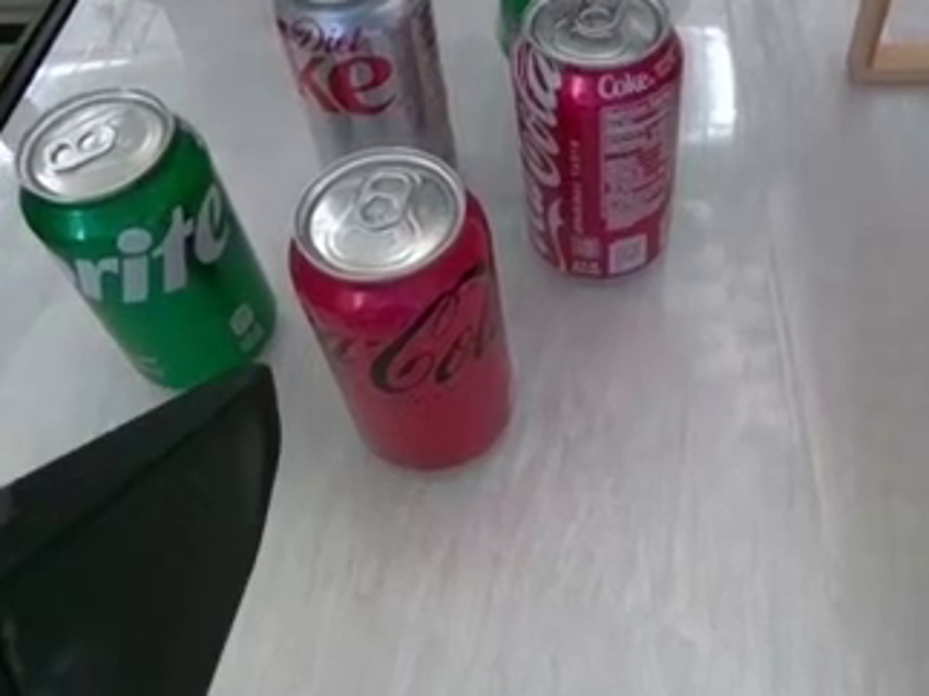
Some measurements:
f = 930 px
Question: Sweeping a vertical line from the image's left edge toward its right, would it reach the green can seen at (125, 205) before the red Coca-Cola can seen at (395, 274)?
Answer: yes

Question: For someone standing across from the camera and looking straight back at it, is the green can seen at (125, 205) to the right or left of the red Coca-Cola can seen at (395, 274)?
Answer: right

